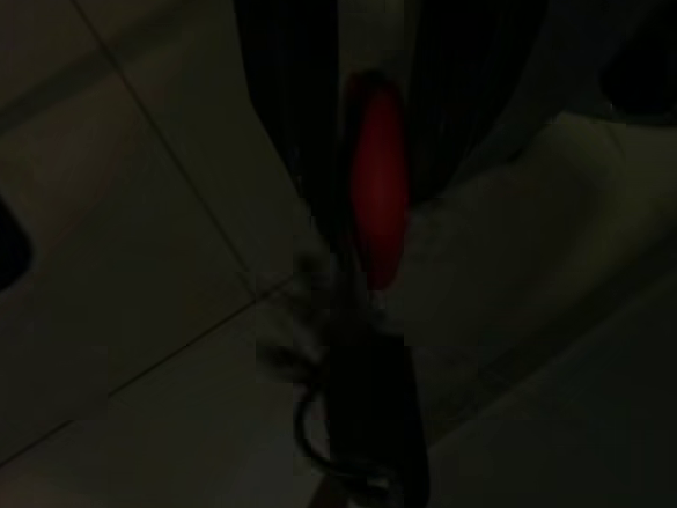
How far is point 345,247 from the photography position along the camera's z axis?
86 millimetres

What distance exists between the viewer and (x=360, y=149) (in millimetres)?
82

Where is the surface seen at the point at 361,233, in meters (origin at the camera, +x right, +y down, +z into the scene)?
(0.004, -0.004, 0.084)

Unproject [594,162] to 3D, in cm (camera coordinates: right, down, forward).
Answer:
(50.0, -17.9, 92.1)

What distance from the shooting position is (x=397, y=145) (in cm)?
8.2

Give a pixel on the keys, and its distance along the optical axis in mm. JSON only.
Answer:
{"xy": [374, 197], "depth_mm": 82}

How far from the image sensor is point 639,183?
92.3 cm

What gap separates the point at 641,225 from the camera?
92.3 centimetres

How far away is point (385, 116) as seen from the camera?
0.272 ft

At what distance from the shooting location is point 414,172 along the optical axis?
0.083m

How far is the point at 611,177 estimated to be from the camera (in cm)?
92.2

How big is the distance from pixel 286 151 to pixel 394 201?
21 millimetres

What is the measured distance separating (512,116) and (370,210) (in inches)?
1.06
